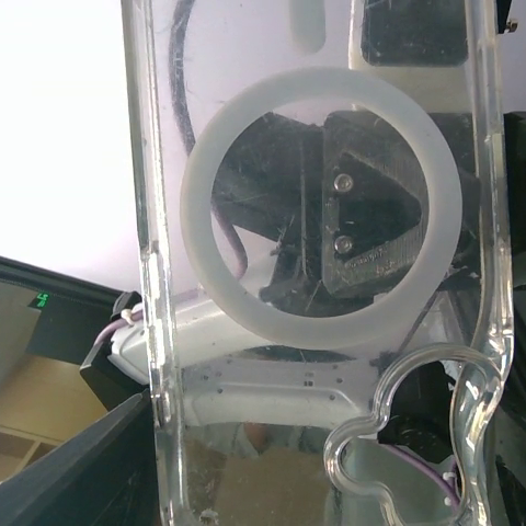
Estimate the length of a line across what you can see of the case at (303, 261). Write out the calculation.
Physical span ≈ 7.3 cm
Endpoints: (143, 266), (509, 256)
Span in the image = √((509 − 143)² + (266 − 256)²) = 366 px
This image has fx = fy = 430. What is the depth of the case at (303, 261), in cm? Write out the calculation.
Distance = focal length × physical span / span in the image = 430 × 7.3 / 366 = 8.6 cm
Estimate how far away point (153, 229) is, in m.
0.084
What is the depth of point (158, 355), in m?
0.086
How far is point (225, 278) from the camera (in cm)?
8.2
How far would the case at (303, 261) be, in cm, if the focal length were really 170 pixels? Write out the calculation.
Distance = focal length × physical span / span in the image = 170 × 7.3 / 366 = 3.4 cm
